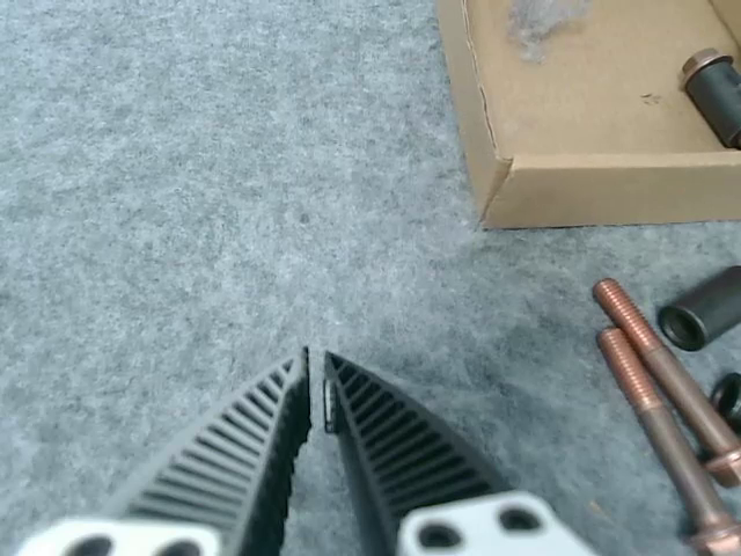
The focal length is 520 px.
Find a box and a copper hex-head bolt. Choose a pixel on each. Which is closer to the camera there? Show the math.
Box: pixel (591, 136), depth ≈ 21.3 cm
Copper hex-head bolt: pixel (669, 373), depth ≈ 16.6 cm
Compare the depths: 16.6 < 21.3
Closer to the camera: copper hex-head bolt
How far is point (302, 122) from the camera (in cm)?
21.6
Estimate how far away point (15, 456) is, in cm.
15.9
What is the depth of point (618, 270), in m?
0.187
